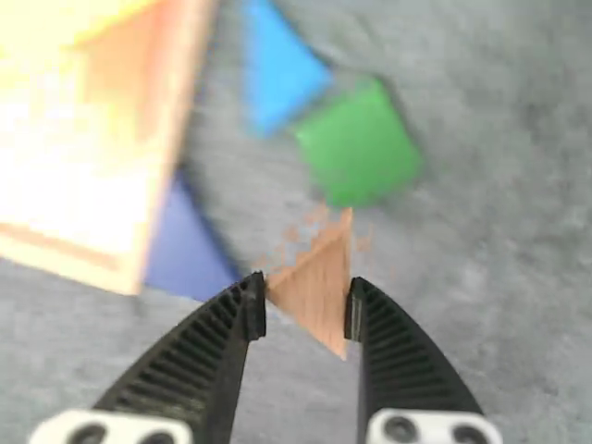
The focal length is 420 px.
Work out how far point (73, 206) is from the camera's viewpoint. It's about 160 millimetres away.
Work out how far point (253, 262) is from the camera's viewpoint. It's about 175 millimetres away.
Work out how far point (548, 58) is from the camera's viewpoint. It's about 148 millimetres away.
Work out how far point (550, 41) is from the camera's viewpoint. It's about 146 millimetres away.
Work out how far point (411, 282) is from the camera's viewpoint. It's about 179 millimetres away.
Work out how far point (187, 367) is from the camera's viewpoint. It's about 88 millimetres away.
